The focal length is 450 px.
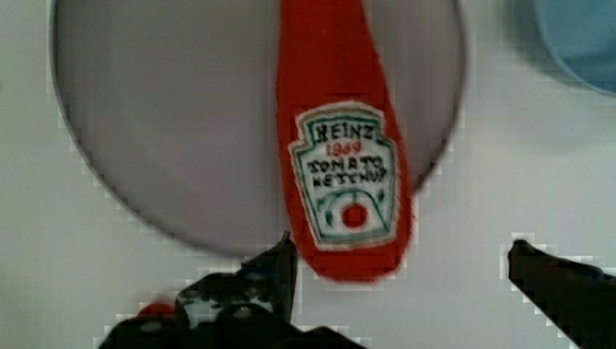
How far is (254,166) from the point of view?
0.28m

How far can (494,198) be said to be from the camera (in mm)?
282

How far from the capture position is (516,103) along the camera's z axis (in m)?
0.29

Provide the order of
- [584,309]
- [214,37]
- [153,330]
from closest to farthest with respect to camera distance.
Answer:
[153,330] < [584,309] < [214,37]

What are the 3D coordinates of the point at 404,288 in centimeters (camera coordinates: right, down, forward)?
(5.4, 7.1, 27.0)

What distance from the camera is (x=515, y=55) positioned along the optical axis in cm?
29.6

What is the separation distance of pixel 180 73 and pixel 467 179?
0.618 ft

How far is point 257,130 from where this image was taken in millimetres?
276

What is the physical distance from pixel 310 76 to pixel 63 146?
0.539ft

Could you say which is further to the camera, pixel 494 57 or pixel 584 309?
pixel 494 57

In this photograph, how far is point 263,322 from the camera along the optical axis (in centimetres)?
9.7

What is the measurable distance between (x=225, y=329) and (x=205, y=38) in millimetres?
213

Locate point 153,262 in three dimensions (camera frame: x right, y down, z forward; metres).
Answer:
(-0.100, 0.057, 0.280)

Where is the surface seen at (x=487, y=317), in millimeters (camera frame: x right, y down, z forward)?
(103, 88, 269)

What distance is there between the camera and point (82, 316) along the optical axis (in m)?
0.28

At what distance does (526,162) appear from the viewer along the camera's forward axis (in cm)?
28.7

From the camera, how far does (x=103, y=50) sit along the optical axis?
26.7 cm

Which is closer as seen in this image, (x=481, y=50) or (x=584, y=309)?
(x=584, y=309)

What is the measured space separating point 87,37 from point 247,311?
0.23 m

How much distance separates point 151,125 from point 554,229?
0.26 metres

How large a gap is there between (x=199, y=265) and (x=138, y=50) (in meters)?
0.14

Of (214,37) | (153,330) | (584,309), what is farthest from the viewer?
(214,37)
